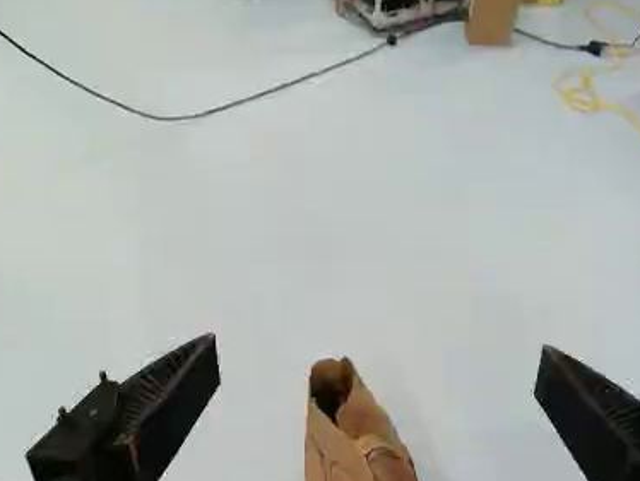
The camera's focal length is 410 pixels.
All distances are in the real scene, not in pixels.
The vector from pixel (634, 463) to pixel (153, 283) has a length of 44.9 inches.
From the camera's viewpoint, the farther of pixel (634, 463) and pixel (153, 283) is pixel (153, 283).
The camera depth at pixel (519, 238) is 43.6 inches.
